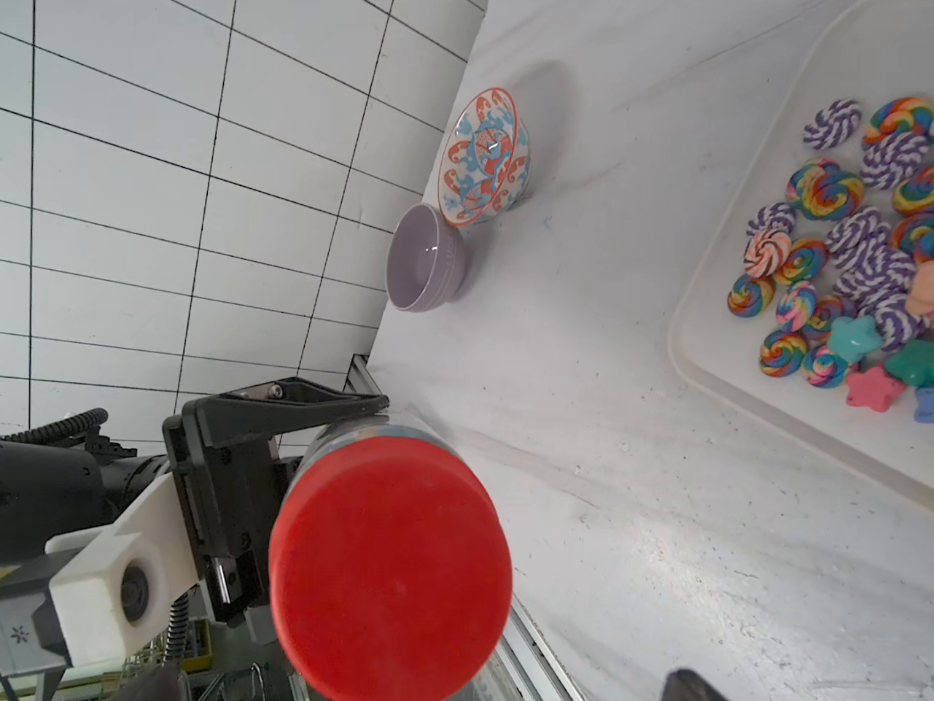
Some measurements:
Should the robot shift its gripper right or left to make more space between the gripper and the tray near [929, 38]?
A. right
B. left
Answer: B.
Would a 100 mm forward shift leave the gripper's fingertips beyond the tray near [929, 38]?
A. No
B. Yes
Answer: A.
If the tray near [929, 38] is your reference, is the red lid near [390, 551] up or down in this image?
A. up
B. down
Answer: B.
